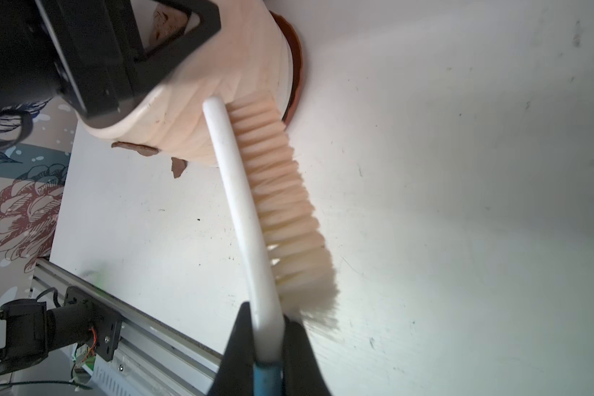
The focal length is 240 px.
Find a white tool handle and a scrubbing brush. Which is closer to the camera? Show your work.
White tool handle: at (264, 303), depth ≈ 7.6 cm
Scrubbing brush: at (238, 129), depth ≈ 10.0 cm
Depths: 7.6 < 10.0
Answer: white tool handle
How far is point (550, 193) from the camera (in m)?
0.19
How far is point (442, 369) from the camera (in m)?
0.20
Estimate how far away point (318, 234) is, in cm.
9.1
